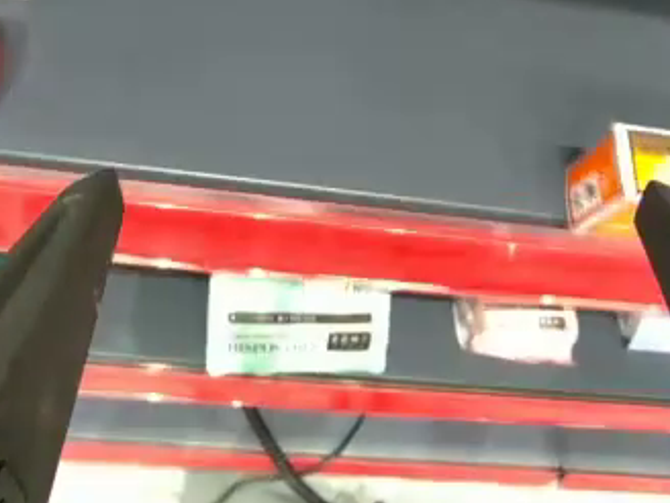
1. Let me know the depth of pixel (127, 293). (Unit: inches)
26.7 inches, roughly.
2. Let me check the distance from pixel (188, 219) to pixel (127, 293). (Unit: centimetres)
43.6 centimetres or so.
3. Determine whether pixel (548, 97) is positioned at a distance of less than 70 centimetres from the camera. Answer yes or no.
yes
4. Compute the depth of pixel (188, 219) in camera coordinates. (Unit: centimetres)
It's 27.3 centimetres away.
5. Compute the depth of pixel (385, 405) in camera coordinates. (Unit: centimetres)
It's about 70.2 centimetres away.
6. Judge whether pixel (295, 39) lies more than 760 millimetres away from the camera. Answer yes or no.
no
